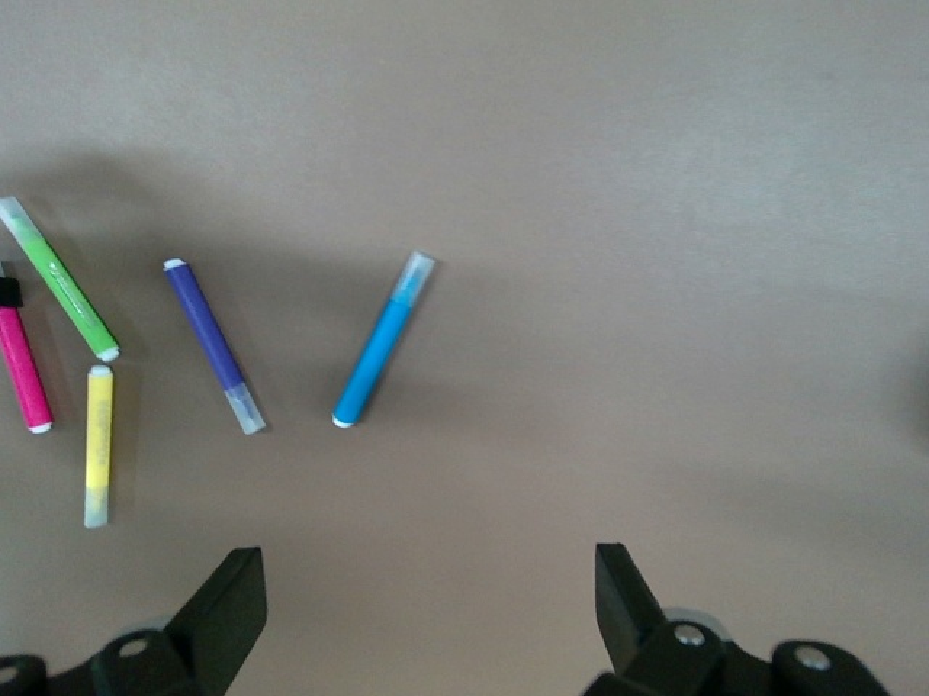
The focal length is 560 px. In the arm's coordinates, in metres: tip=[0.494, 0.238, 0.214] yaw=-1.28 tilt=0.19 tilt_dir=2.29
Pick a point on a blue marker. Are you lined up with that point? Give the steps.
Blue marker: at (417, 268)
Where the gripper would land: (504, 376)
Offset right in the picture ≈ -0.057 m
Offset up in the picture ≈ 0.071 m
Picture right, in the arm's axes = (cos(yaw), sin(yaw)) = (cos(-1.28), sin(-1.28)) = (0.287, -0.958)
Picture up, in the arm's axes = (-sin(yaw), cos(yaw)) = (0.958, 0.287)
Move = offset right * picture right + offset up * picture up = -0.057 * (0.287, -0.958) + 0.071 * (0.958, 0.287) = (0.052, 0.075) m
Goal = tip + move = (0.494, 0.238) + (0.052, 0.075) = (0.546, 0.313) m
Distance to move = sqrt(0.052^2 + 0.075^2) = 0.091 m
Lined up (within 0.02 m)? 0.091 >= 0.02, so no
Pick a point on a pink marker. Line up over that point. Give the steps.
Pink marker: at (37, 413)
Where the gripper would land: (504, 376)
Offset right in the picture ≈ -0.356 m
Offset up in the picture ≈ -0.036 m
Picture right, in the arm's axes = (cos(yaw), sin(yaw)) = (cos(-1.28), sin(-1.28)) = (0.287, -0.958)
Picture up, in the arm's axes = (-sin(yaw), cos(yaw)) = (0.958, 0.287)
Move = offset right * picture right + offset up * picture up = -0.356 * (0.287, -0.958) + (-0.036) * (0.958, 0.287) = (-0.137, 0.331) m
Goal = tip + move = (0.494, 0.238) + (-0.137, 0.331) = (0.357, 0.569) m
Distance to move = sqrt((-0.137)^2 + 0.331^2) = 0.358 m
Lined up to begin with (within 0.02 m)? 0.358 >= 0.02, so no
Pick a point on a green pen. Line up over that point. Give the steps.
Green pen: at (44, 257)
Where the gripper would land: (504, 376)
Offset right in the picture ≈ -0.328 m
Offset up in the picture ≈ 0.082 m
Picture right, in the arm's axes = (cos(yaw), sin(yaw)) = (cos(-1.28), sin(-1.28)) = (0.287, -0.958)
Picture up, in the arm's axes = (-sin(yaw), cos(yaw)) = (0.958, 0.287)
Move = offset right * picture right + offset up * picture up = -0.328 * (0.287, -0.958) + 0.082 * (0.958, 0.287) = (-0.016, 0.338) m
Goal = tip + move = (0.494, 0.238) + (-0.016, 0.338) = (0.478, 0.576) m
Distance to move = sqrt((-0.016)^2 + 0.338^2) = 0.338 m
Lined up to begin with (within 0.02 m)? 0.338 >= 0.02, so no
